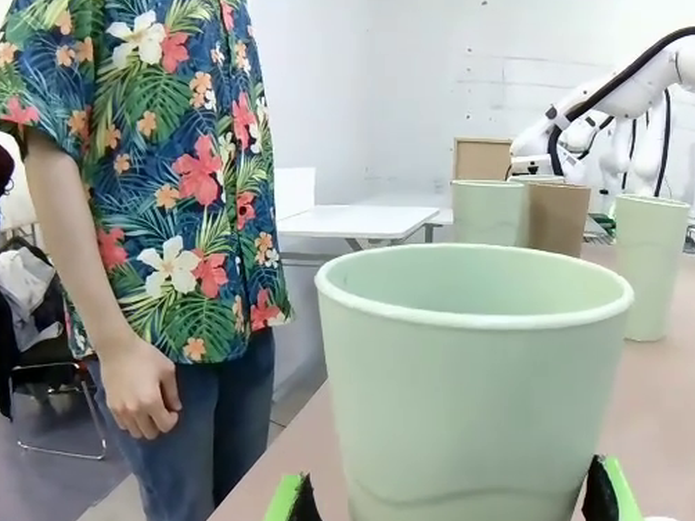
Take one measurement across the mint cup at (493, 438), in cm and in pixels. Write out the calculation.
True size ≈ 6.4 cm
Opposite edges: (341, 453), (600, 428)
Size in pixels = √((600 - 341)² + (453 - 428)²) = 260 px
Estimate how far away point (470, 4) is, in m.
3.154
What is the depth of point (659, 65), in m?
0.750
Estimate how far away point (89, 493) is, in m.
1.508
